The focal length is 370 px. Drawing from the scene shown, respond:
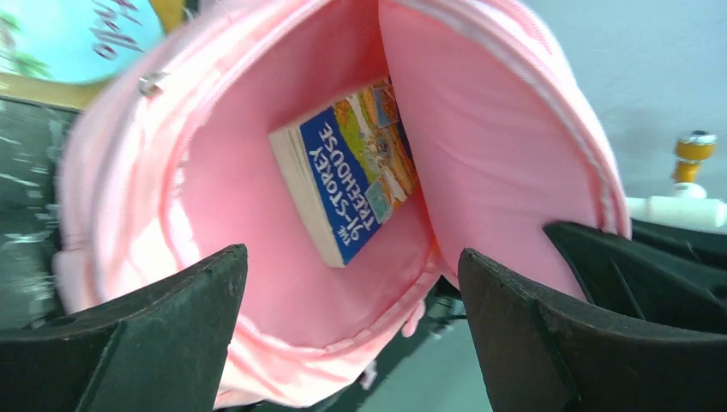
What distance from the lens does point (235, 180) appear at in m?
0.273

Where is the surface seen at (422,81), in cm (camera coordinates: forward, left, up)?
(22.8, -4.0, 7.9)

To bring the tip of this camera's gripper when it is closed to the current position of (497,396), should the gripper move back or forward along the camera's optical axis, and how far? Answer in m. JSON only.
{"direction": "back", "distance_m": 0.041}

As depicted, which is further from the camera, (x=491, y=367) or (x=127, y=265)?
(x=127, y=265)

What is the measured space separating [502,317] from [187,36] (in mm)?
205

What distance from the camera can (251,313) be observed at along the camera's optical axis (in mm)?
270

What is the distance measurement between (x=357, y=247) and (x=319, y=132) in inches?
4.35

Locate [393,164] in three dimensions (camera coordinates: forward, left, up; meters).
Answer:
(0.366, -0.036, 0.045)

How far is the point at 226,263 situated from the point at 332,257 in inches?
8.10

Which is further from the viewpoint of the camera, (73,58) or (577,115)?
(73,58)

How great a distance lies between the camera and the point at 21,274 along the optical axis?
224 mm

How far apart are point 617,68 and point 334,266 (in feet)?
1.869

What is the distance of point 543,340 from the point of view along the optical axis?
8.2 centimetres

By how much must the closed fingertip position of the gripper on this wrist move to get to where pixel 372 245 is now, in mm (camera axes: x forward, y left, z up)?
(217, -18, -18)

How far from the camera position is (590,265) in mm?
216

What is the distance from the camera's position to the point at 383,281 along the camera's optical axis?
1.190ft

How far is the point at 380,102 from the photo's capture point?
0.346 meters

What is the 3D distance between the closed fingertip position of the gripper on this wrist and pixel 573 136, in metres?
0.118

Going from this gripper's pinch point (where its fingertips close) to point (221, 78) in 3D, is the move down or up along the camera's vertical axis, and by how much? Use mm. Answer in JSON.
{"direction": "up", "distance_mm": 89}

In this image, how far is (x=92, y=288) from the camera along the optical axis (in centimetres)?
20.1

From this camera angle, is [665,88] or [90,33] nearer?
[90,33]

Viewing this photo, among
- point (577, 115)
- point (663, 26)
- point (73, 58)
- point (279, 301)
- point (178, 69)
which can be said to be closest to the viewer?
point (577, 115)

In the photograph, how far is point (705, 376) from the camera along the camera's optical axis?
0.048 m

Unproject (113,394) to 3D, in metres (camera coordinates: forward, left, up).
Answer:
(0.069, 0.046, -0.035)

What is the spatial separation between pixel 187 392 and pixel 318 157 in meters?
0.216

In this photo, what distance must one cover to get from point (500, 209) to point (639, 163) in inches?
20.81

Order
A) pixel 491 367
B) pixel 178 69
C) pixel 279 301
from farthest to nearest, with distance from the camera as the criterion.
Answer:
pixel 279 301 → pixel 178 69 → pixel 491 367
